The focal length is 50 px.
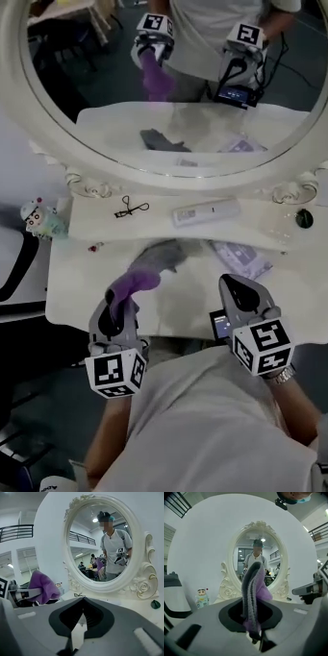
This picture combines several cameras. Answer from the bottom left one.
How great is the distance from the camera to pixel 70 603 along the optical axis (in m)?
0.08

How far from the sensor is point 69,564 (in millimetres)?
454

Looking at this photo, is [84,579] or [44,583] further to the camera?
[84,579]

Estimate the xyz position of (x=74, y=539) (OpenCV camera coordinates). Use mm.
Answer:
(-550, -2431, 3417)

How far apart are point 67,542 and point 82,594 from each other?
1.552 feet

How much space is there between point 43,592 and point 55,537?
533mm

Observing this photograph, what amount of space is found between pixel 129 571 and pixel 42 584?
384 millimetres

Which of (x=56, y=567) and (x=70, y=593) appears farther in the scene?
(x=56, y=567)

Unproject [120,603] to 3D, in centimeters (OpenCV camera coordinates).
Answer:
(21.5, 16.6, 24.1)

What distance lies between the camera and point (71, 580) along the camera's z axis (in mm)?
511

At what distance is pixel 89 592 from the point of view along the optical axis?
0.41m

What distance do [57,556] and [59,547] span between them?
10.8 cm

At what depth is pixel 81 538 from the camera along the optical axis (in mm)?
3859

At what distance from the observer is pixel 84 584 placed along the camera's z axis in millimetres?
409

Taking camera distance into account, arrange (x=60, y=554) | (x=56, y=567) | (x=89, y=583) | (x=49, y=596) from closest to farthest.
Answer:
(x=49, y=596) → (x=89, y=583) → (x=60, y=554) → (x=56, y=567)

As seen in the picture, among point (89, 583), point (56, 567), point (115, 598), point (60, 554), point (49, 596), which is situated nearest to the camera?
point (49, 596)

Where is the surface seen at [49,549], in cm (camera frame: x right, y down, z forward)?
(-41.3, -31.1, 59.7)

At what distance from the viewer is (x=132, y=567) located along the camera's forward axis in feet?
0.62

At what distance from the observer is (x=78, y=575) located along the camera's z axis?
436 mm

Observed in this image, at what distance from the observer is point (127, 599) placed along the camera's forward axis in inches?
9.39

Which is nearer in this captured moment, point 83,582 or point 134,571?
point 134,571

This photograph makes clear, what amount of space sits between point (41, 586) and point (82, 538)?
15.667 feet

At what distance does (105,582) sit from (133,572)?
179mm
